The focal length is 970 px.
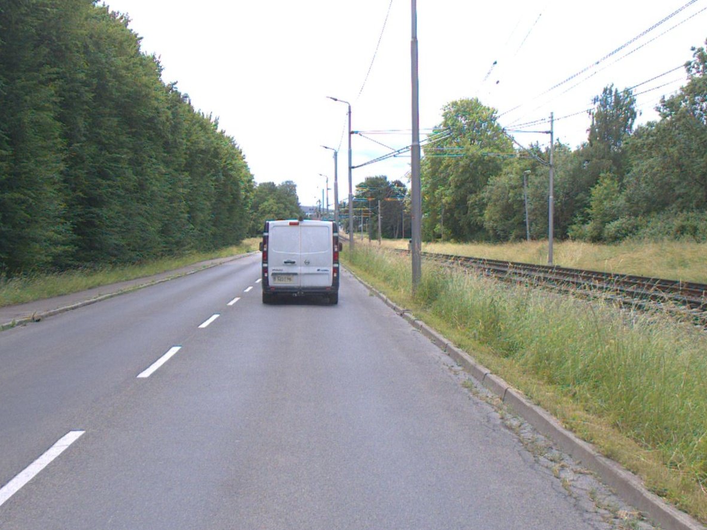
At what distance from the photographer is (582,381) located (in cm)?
954

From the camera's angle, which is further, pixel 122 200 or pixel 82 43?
pixel 122 200

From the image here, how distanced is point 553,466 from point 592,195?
73.6m

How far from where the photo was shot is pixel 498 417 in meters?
8.58

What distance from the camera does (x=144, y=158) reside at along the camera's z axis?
50.7 metres

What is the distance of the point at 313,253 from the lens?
22.2 meters

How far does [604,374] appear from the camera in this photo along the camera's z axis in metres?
8.90

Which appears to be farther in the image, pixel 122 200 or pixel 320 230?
pixel 122 200

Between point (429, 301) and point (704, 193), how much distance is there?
172 ft

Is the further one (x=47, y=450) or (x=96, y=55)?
(x=96, y=55)

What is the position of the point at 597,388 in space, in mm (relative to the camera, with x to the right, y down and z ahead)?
(2320, 1117, 9290)

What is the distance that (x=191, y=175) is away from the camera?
73082mm

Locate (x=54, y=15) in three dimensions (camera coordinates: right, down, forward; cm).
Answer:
(-980, -779, 3143)

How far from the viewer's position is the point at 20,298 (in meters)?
24.9

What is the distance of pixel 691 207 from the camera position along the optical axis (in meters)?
67.5

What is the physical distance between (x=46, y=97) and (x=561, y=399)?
2693cm

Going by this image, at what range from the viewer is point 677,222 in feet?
214

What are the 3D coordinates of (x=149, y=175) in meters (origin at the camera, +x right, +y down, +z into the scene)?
(-11.00, -4.60, 52.09)

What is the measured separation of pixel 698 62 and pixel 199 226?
39749 millimetres

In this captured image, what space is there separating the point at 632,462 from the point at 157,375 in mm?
5628

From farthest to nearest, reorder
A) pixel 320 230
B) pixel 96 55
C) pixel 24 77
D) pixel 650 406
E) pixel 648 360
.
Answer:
pixel 96 55 > pixel 24 77 > pixel 320 230 > pixel 648 360 > pixel 650 406

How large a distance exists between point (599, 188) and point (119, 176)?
46.4 m

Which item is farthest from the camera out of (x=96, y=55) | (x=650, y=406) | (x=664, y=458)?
(x=96, y=55)
